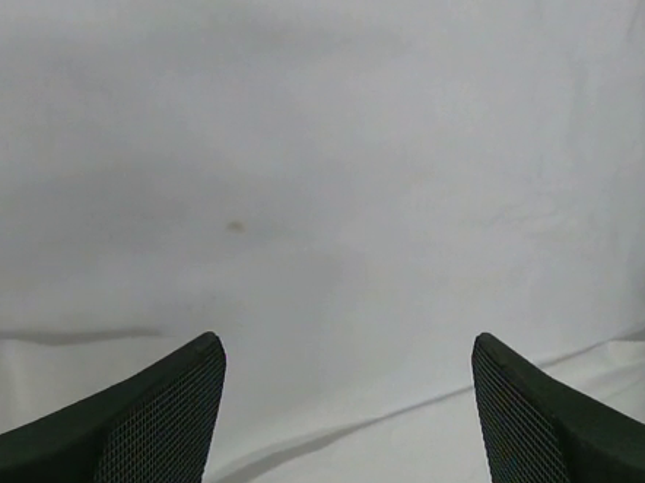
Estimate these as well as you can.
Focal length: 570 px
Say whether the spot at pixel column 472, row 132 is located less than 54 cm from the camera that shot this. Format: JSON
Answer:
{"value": true}
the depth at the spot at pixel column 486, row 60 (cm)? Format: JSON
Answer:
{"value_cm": 26.6}
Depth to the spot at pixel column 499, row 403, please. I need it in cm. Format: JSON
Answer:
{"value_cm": 11.7}
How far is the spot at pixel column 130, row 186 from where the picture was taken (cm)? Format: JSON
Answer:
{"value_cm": 19.8}
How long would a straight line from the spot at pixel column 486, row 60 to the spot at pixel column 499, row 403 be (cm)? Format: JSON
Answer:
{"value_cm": 19.4}
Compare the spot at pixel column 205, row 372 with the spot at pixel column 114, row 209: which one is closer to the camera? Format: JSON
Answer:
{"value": "spot at pixel column 205, row 372"}
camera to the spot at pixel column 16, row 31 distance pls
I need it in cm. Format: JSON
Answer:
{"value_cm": 17.8}
